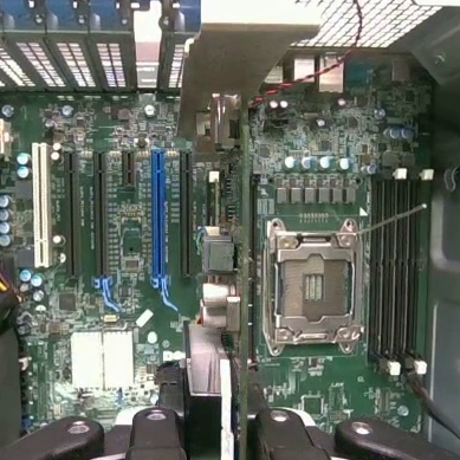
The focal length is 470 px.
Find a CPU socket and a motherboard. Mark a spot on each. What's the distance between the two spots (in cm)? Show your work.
CPU socket: at (312, 269), depth ~ 34.7 cm
Motherboard: at (125, 231), depth ~ 33.9 cm
Offset across the image ~ 14.1 cm
Depth offset = 34.7 - 33.9 = 0.8 cm
Distance = sqrt(offset across the image**2 + depth offset**2) = sqrt(14.1**2 + 0.8**2) = 14.1 cm
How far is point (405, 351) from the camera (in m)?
0.356
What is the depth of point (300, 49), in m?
0.303
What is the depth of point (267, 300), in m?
0.347
